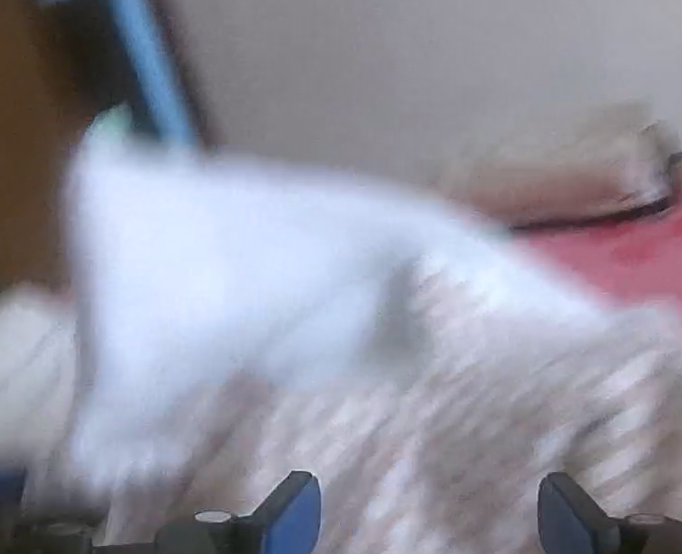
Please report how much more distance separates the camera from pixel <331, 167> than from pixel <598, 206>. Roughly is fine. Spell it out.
one hundred fifty-one centimetres
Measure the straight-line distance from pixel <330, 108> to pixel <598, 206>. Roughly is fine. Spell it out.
one hundred fifty centimetres
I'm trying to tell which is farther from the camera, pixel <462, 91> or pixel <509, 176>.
pixel <462, 91>
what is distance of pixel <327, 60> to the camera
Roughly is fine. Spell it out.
one hundred ninety-five centimetres
